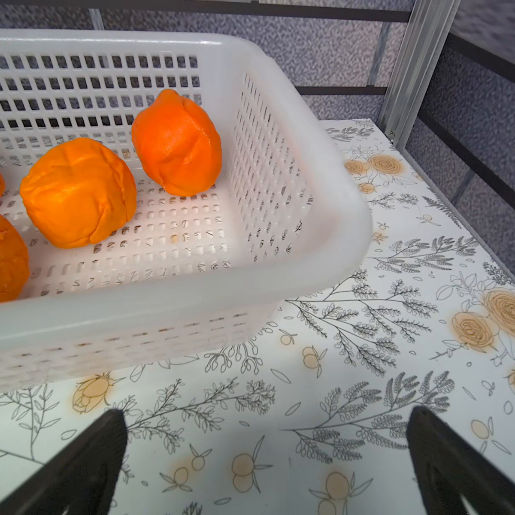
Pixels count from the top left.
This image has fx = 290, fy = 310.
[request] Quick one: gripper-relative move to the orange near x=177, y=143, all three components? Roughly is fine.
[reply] 68 millimetres to the left, then 63 millimetres up, then 174 millimetres forward
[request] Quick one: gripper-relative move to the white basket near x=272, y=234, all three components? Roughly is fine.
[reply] 5 millimetres to the right, then 23 millimetres up, then 99 millimetres forward
